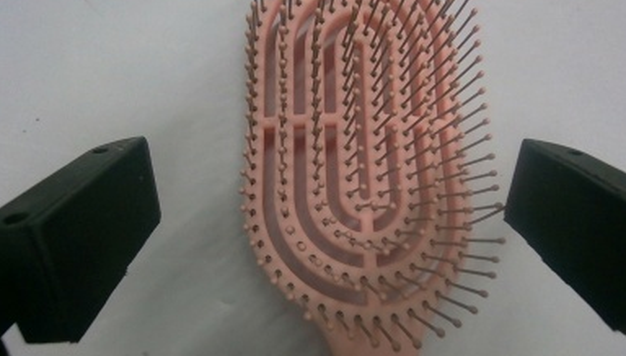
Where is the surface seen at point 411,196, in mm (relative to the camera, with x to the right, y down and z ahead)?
(30, 6, 108)

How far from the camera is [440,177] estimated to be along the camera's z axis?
0.369 ft

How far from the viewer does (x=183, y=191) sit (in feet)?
0.379

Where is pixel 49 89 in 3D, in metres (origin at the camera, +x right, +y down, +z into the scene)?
(-0.089, -0.030, 0.119)

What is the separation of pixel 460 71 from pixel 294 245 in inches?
3.55

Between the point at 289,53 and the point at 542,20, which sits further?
the point at 542,20

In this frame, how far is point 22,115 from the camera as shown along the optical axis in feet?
0.382

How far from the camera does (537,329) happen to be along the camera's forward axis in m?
0.115

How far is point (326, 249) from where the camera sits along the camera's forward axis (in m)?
0.103

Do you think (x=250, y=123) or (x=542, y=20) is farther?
(x=542, y=20)

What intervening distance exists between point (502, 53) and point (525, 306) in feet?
0.303

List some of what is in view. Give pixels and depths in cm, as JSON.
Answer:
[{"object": "pink hairbrush", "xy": [364, 154], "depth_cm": 11.0}]

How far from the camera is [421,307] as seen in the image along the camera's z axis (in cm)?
9.7

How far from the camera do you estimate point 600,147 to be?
130 millimetres

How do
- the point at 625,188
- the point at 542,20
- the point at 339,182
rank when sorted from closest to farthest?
the point at 625,188 < the point at 339,182 < the point at 542,20

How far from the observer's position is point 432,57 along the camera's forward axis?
0.393 ft

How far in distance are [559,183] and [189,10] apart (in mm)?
128

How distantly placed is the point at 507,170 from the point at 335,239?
0.071 m
